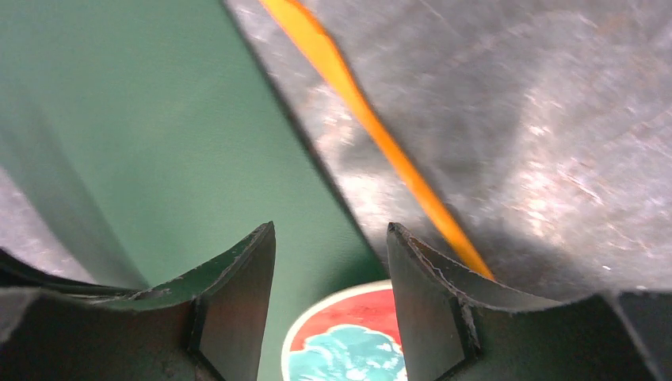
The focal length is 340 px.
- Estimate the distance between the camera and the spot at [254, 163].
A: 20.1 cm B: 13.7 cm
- A: 20.1 cm
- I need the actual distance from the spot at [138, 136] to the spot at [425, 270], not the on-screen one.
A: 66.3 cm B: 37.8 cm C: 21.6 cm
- C: 21.6 cm
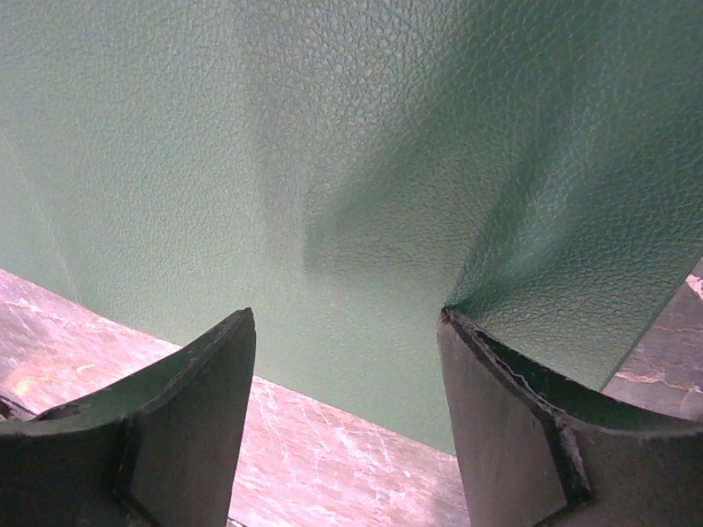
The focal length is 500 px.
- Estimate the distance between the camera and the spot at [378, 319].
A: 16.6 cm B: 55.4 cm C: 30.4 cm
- A: 16.6 cm
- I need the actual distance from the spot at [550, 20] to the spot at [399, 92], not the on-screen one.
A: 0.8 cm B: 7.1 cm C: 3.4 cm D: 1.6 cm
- C: 3.4 cm
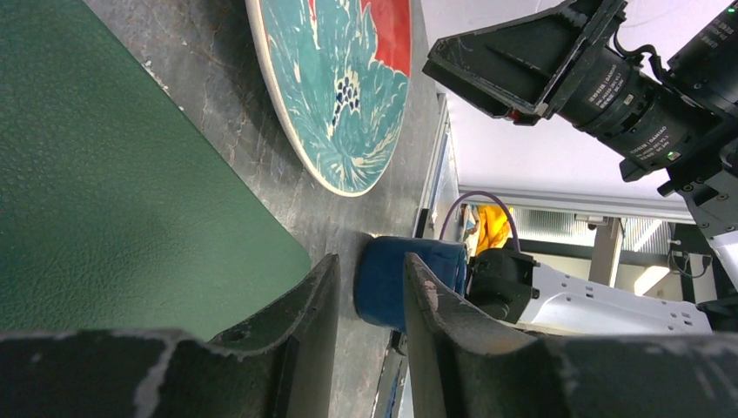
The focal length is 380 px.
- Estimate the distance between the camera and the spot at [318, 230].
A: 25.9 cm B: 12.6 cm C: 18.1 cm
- A: 25.9 cm
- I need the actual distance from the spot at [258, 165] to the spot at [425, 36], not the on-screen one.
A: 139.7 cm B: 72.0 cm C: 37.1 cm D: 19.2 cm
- C: 37.1 cm
